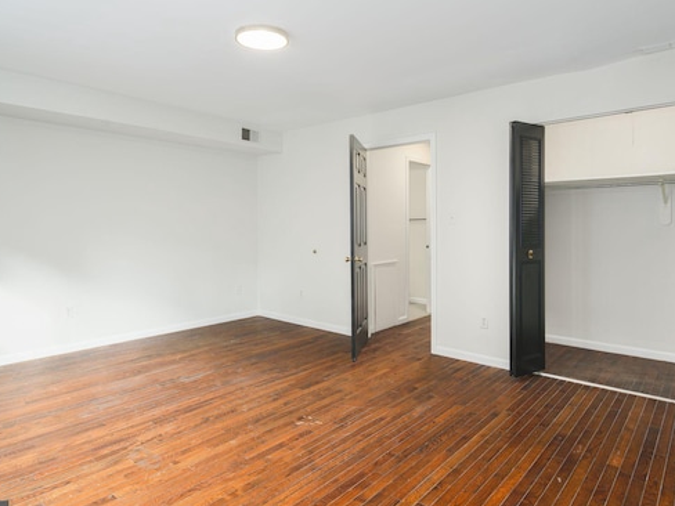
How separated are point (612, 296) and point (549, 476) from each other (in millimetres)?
2802

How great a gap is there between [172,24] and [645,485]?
3751mm

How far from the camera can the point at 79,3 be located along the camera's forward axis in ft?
8.42

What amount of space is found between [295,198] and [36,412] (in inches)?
143

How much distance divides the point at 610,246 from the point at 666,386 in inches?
57.1

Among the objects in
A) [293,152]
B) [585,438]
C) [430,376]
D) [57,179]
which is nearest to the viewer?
[585,438]

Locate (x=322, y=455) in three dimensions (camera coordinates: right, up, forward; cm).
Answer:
(-8, -117, 263)

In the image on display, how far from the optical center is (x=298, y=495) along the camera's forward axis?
2.26 m

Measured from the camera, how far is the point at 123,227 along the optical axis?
520 centimetres

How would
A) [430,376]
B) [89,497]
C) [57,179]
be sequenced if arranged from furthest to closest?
[57,179] → [430,376] → [89,497]

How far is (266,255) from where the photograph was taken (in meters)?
6.49

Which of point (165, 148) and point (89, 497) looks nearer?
point (89, 497)

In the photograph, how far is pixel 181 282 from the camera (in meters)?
5.74

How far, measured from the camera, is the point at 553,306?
486 cm

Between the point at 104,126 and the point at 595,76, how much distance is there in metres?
4.63

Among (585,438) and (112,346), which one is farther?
(112,346)

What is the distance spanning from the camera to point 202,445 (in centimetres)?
278

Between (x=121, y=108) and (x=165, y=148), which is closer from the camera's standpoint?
(x=121, y=108)

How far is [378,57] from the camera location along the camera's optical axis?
10.9 feet

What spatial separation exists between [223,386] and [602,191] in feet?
13.5

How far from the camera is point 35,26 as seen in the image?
9.50ft

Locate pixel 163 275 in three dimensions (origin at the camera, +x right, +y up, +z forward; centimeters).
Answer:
(-212, -27, 556)

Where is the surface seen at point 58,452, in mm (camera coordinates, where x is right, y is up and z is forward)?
(-1644, -1178, 2751)
